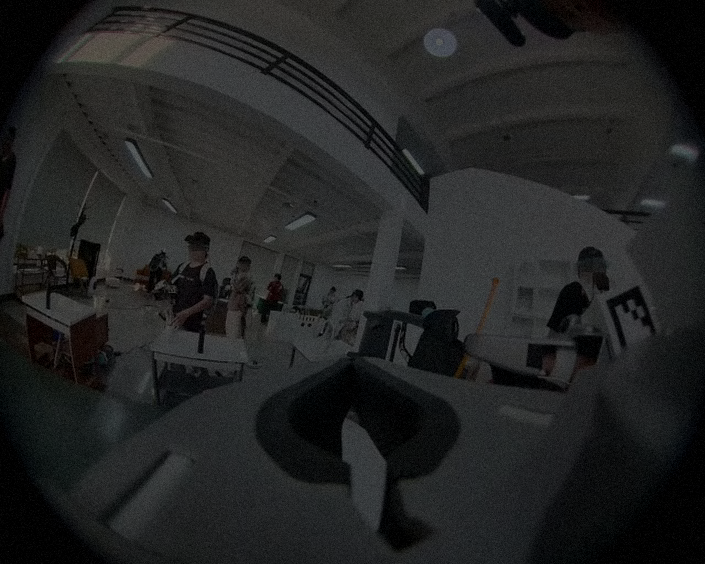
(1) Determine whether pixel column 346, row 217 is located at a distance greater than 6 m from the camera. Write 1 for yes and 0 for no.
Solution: 0
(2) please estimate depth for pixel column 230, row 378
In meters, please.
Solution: approx. 1.19 m
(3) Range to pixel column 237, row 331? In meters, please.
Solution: approx. 2.40 m
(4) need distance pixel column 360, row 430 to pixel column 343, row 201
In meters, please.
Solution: approx. 2.82 m
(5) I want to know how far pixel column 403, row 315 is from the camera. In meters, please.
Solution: approx. 1.23 m
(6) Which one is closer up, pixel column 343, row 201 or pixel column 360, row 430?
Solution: pixel column 360, row 430
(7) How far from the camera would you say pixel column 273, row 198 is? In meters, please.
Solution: approx. 2.86 m
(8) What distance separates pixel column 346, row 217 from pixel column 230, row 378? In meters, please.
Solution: approx. 3.10 m
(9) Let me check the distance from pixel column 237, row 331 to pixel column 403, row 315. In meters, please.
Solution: approx. 2.66 m
